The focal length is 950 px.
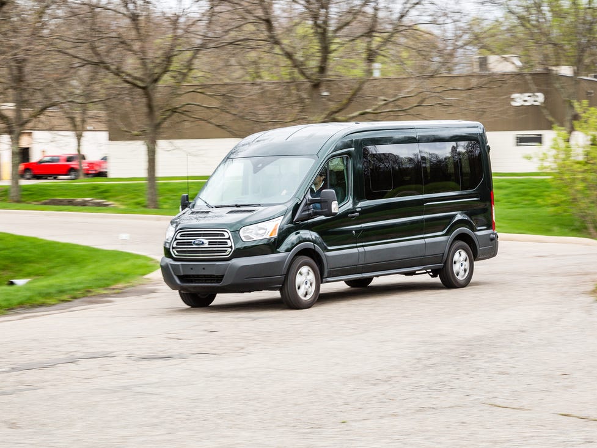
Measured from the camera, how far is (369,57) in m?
28.7

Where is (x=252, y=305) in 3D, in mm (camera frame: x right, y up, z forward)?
(-635, -1126, 13201)

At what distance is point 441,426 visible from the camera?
614cm

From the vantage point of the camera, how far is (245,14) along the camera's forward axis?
2883 centimetres

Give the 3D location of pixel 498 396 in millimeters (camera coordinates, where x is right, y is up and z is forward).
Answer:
(1463, -1267, 7016)

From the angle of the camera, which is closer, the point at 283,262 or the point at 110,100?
the point at 283,262

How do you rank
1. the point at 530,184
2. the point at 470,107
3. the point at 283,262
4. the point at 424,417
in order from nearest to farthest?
the point at 424,417 → the point at 283,262 → the point at 470,107 → the point at 530,184

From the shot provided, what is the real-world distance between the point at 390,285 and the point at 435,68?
49.9 feet

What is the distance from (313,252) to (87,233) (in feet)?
45.3

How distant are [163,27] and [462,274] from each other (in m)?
18.8

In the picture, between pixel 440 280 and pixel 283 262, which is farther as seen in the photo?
pixel 440 280

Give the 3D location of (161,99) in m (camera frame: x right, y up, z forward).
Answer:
(-5.66, 5.10, 39.11)

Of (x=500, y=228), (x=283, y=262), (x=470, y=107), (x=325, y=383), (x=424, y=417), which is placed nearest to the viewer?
(x=424, y=417)

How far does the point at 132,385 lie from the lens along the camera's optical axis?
7.58 m

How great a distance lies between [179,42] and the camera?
1197 inches

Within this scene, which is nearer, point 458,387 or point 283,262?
point 458,387

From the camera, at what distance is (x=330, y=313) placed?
1196 cm

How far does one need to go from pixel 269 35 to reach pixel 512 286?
1553 centimetres

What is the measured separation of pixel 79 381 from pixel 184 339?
7.42ft

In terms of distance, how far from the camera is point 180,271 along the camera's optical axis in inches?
484

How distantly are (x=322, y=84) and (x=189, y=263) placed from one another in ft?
60.4

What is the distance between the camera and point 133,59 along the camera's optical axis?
33.2 m

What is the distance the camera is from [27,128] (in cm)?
5350
